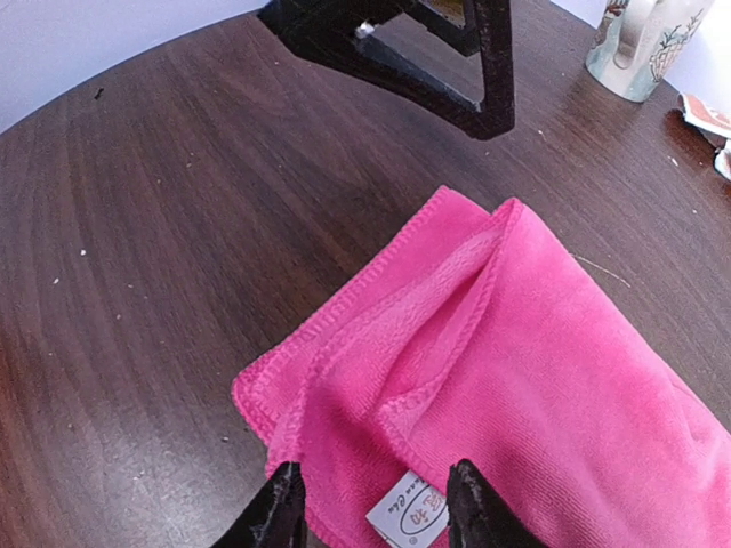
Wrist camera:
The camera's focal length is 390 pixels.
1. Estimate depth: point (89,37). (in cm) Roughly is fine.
24 cm
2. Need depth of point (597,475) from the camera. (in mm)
123 mm
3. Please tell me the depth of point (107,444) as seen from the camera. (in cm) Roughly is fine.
13 cm
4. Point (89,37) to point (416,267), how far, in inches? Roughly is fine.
14 in
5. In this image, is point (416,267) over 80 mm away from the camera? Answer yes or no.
yes
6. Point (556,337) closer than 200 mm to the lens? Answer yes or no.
yes
